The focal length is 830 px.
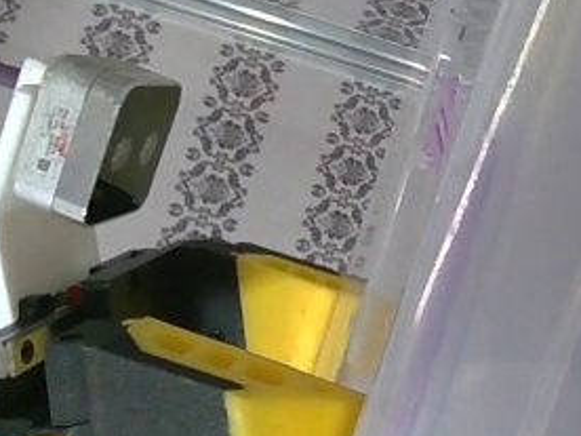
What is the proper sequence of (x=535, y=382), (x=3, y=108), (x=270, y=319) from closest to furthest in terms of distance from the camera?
(x=535, y=382) < (x=270, y=319) < (x=3, y=108)

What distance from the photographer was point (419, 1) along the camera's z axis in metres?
0.762

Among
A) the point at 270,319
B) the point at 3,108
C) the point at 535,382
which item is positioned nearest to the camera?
the point at 535,382

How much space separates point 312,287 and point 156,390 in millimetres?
101

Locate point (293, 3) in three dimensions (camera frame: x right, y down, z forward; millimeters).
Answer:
(5, -220, 848)

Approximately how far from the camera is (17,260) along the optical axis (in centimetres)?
24.1

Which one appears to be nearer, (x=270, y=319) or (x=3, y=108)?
(x=270, y=319)

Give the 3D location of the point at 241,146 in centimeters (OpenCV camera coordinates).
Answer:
(-4.8, -7.5, 87.1)

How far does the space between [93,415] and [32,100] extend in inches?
3.41

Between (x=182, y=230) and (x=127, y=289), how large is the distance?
600 millimetres

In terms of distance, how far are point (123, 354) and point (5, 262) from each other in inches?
2.38

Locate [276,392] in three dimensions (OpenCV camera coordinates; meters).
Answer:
(-0.002, 0.039, 0.192)

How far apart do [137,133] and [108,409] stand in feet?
0.267

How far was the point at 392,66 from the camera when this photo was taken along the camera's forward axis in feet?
2.900

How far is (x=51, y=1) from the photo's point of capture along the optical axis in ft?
2.860

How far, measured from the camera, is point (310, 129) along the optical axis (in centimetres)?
88.2

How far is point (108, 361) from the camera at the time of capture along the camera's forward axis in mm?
194

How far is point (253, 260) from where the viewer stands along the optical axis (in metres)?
0.292

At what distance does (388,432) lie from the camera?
0.139 metres

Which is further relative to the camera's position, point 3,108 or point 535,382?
point 3,108

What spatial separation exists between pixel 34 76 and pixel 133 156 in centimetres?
3.4

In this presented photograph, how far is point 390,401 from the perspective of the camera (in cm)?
14.0
